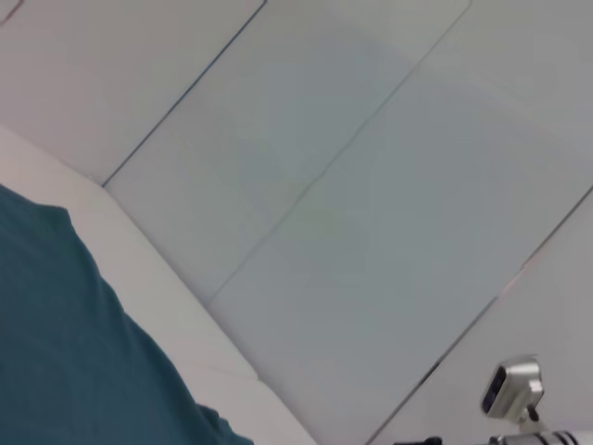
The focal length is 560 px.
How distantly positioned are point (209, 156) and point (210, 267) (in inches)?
9.30

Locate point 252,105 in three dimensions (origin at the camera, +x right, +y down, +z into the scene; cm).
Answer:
(-7.8, -24.6, 114.8)

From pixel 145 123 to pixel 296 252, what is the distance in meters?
0.46

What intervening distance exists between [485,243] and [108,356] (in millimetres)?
589

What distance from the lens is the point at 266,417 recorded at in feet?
2.60

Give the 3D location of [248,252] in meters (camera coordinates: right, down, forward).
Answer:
(-0.079, 0.049, 1.055)

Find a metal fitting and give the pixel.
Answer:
(511, 389)

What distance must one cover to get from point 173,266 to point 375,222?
40.7 cm

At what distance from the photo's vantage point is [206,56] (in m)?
1.19

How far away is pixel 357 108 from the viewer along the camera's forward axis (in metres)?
1.05

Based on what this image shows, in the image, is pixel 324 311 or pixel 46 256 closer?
pixel 46 256

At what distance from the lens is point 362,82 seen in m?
1.06

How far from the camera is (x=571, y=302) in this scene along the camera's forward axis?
2.624 ft

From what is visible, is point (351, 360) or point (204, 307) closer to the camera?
point (351, 360)

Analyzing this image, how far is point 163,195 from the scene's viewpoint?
3.836 feet

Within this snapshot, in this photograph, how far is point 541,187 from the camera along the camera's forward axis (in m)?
0.88

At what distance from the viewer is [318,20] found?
113.7 cm

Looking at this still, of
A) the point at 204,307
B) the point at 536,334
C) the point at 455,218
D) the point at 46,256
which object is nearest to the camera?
the point at 46,256
